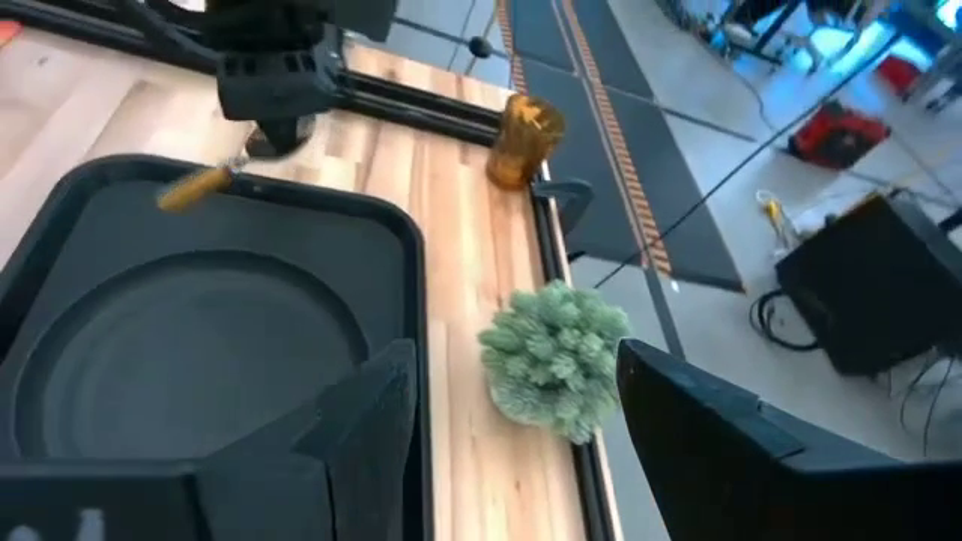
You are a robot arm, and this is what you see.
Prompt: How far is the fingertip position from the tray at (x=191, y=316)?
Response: 42.1 centimetres.

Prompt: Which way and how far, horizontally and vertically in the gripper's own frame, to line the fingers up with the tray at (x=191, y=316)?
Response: Left by 26.7 centimetres, down by 13.2 centimetres.

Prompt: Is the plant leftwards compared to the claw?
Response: No.

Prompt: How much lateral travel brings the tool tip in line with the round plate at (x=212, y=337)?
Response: Left by 24.5 centimetres.

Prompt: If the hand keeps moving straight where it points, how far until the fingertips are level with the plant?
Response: 27.5 centimetres.

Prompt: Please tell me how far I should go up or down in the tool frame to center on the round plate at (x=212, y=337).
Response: Down by 14.8 centimetres.

